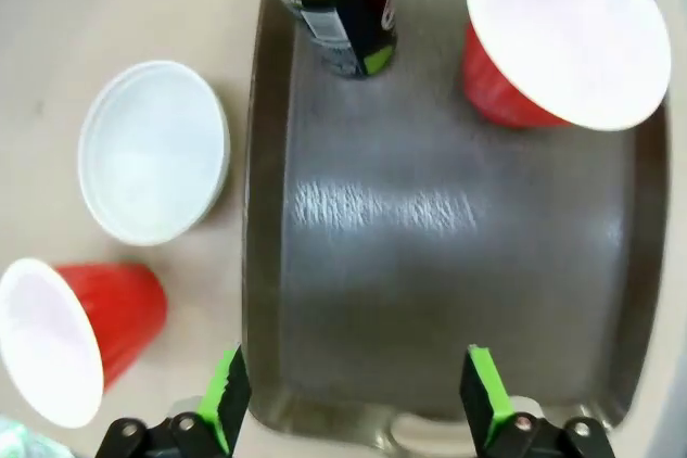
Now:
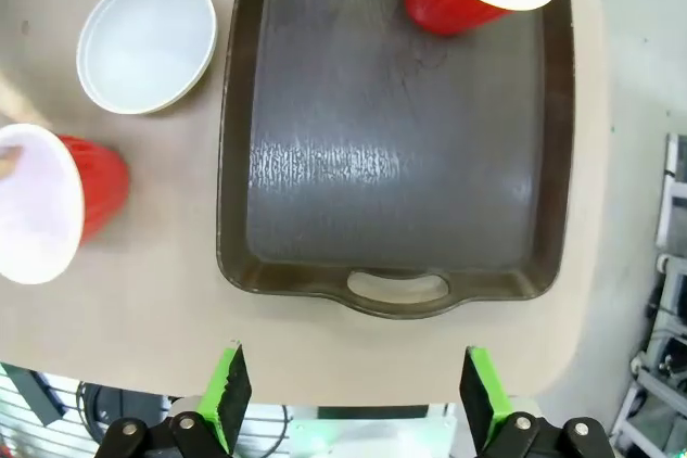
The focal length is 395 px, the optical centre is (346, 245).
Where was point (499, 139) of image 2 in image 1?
[579, 258]
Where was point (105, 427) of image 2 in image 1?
out of view
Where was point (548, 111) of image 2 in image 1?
[638, 218]
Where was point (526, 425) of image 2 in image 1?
on the gripper
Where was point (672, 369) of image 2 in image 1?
out of view
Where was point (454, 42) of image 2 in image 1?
[528, 137]
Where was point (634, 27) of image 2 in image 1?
out of view
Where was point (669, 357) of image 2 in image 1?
out of view
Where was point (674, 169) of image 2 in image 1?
out of view
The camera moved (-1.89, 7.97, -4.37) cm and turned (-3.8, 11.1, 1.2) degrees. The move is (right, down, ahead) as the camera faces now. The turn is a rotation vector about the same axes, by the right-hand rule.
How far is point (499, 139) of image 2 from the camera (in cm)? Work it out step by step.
In image 1: (579, 258)
Lens distortion: too large to triangulate
Estimated depth ≈ 31.1 cm
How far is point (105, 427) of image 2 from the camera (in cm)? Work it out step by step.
In image 1: out of view, so can't triangulate
Estimated depth ≈ 47.7 cm
